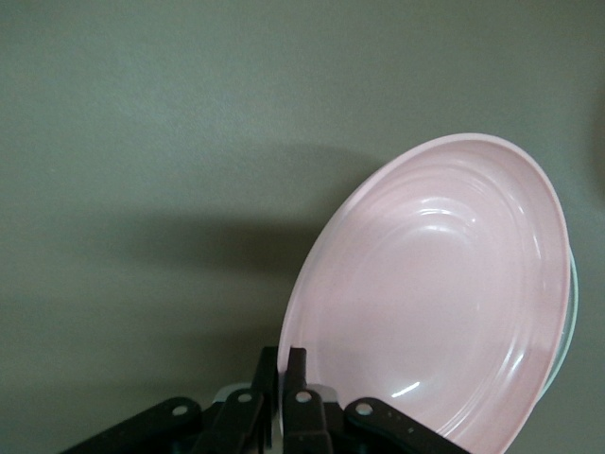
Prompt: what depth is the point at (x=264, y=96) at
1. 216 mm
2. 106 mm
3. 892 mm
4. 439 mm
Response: 1

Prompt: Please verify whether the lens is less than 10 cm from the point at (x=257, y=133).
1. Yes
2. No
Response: 2

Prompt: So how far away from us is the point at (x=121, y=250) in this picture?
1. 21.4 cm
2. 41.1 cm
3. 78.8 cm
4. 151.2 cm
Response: 1

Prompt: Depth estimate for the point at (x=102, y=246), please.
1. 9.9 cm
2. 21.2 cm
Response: 2

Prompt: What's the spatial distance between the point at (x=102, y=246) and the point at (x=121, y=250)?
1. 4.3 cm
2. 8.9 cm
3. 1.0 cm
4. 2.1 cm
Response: 3

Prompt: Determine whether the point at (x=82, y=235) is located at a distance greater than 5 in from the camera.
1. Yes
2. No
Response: 1

